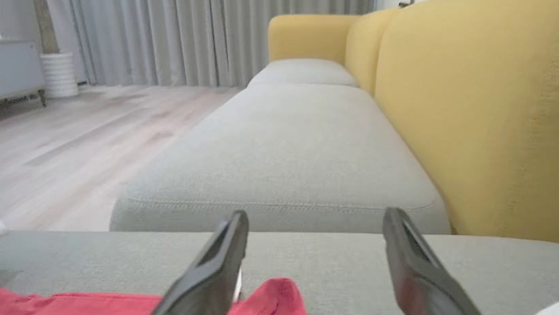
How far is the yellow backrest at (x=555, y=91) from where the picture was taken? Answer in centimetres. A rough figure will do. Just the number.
39
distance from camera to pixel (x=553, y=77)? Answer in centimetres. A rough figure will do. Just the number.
39
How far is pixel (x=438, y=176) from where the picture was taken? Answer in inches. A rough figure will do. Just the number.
25
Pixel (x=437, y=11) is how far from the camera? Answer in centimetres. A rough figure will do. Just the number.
82
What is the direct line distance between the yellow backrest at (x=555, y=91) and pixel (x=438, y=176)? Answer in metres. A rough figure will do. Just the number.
0.28
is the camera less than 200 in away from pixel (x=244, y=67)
Yes.
